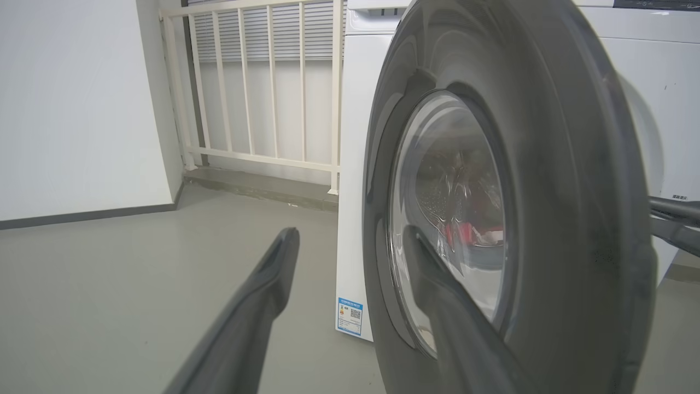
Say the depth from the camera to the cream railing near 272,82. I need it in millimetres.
1477mm.
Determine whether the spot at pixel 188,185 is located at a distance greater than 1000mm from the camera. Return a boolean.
True
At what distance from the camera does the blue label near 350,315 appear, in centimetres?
70.3cm.
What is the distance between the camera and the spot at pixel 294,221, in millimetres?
1477mm.
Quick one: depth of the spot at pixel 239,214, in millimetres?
1536mm.
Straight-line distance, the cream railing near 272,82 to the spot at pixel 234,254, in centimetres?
97.7cm.
